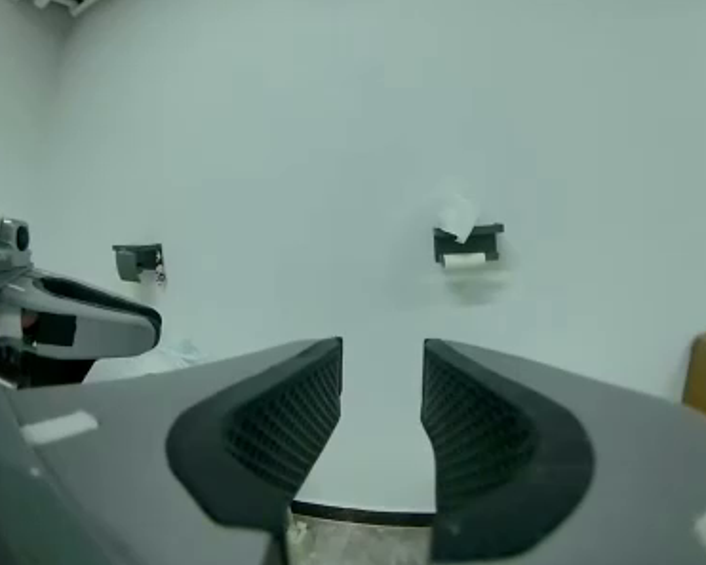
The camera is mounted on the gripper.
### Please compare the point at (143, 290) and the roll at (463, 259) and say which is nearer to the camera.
The roll at (463, 259)

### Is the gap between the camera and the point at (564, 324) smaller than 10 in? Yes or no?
No

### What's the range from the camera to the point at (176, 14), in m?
0.795 m

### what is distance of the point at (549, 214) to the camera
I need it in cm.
65.5 cm

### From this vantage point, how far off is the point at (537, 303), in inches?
28.1 in

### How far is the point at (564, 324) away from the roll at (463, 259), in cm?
38.0 cm

